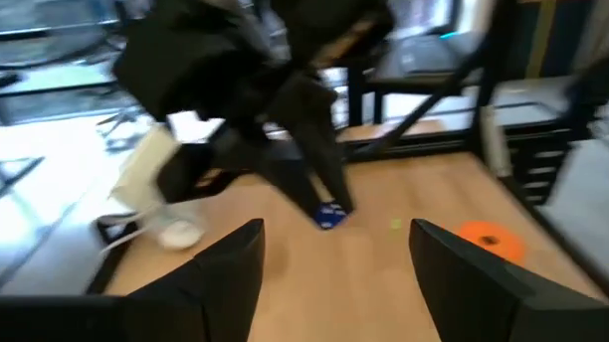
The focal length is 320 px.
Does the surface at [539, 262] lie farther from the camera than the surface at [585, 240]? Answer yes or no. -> No
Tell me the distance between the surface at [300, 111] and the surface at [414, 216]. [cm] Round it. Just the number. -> 48
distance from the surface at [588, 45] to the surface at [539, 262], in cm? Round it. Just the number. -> 382
